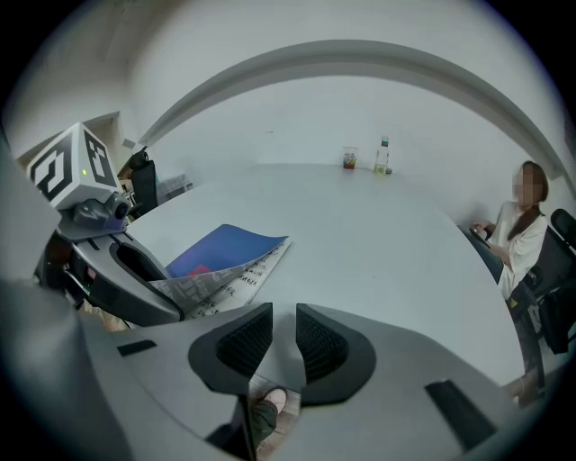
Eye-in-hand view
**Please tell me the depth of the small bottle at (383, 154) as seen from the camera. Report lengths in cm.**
54 cm.

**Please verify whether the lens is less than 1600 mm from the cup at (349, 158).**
Yep.

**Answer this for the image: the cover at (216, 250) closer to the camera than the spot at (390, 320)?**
Nope.

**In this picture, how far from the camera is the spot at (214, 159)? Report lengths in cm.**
110 cm.

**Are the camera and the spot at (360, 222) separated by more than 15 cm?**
Yep.

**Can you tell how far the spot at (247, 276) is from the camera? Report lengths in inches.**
6 in.

